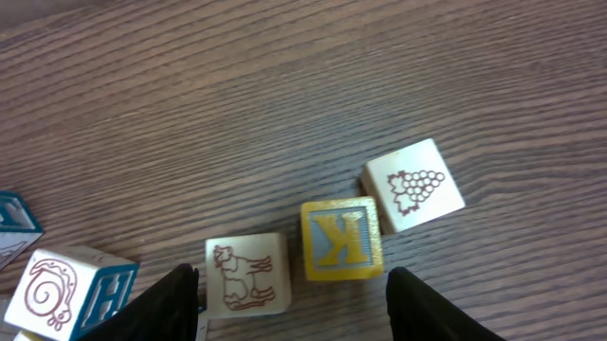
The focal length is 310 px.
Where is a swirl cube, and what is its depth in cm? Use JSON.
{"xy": [47, 288], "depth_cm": 12.4}
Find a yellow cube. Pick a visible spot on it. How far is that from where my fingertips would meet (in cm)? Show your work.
Where the fingertips would meet: pixel (300, 281), depth ≈ 9.5 cm
Yellow cube: pixel (341, 240), depth ≈ 11.8 cm
Forward = object depth - fingertip depth = 11.8 - 9.5 = 2.3 cm
Right of the fingertips ≈ 1.6 cm
Down from the fingertips ≈ -0.7 cm
Distance = sqrt(forward^2 + right^2 + down^2) = sqrt(2.3^2 + 1.6^2 + (-0.7)^2) = 2.9 cm
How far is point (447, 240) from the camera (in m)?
0.144
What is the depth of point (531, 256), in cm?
13.9
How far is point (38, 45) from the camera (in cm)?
19.2
